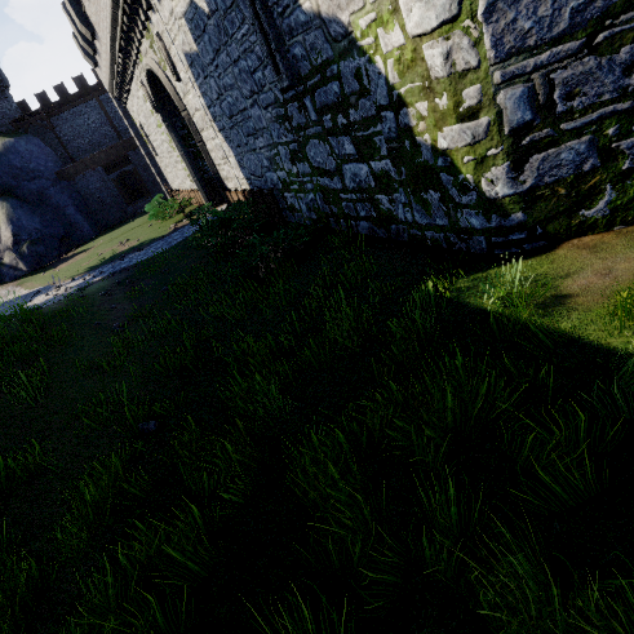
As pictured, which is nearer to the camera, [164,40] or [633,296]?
[633,296]

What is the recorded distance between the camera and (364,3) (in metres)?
6.24

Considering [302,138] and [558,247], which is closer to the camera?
[558,247]

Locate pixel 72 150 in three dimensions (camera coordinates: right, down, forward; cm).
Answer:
(-2477, -1670, 4239)

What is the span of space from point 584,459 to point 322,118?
307 inches

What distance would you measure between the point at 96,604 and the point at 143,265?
15454mm

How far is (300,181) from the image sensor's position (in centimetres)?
1135

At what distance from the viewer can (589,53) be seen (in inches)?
198

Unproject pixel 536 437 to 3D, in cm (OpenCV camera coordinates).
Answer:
(190, 106, 360)

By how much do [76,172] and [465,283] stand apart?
134 feet

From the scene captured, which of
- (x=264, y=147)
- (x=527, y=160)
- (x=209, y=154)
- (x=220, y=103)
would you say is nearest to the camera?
(x=527, y=160)

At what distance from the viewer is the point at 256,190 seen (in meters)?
15.0

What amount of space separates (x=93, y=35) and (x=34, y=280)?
51.0ft

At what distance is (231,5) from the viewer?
9563mm

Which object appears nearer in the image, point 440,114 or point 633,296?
point 633,296

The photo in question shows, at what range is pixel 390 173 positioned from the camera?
7761mm

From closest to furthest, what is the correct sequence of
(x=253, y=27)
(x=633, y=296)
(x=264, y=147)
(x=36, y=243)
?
(x=633, y=296) < (x=253, y=27) < (x=264, y=147) < (x=36, y=243)

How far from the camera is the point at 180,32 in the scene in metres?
13.2

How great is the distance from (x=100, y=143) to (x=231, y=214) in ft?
128

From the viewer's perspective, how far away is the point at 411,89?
6.31 metres

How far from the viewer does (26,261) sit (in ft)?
111

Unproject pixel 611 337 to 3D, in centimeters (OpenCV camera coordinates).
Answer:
(295, 22, 427)

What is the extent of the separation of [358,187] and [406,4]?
140 inches
